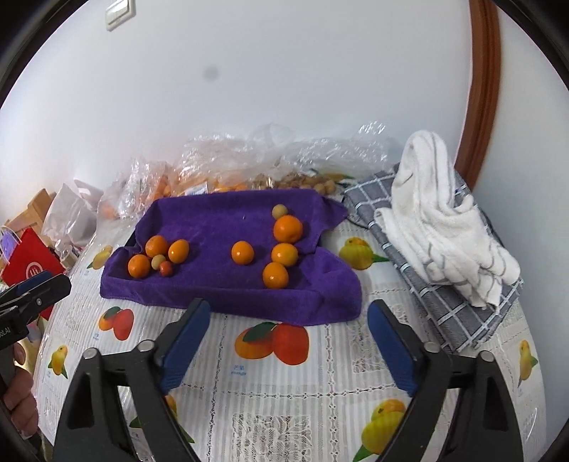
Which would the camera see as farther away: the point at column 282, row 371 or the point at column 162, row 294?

My answer is the point at column 162, row 294.

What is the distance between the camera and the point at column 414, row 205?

Roughly 0.267 m.

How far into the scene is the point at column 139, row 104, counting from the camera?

The point at column 139, row 104 sits about 0.349 m away.

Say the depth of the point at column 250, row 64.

Close to 0.316 m.

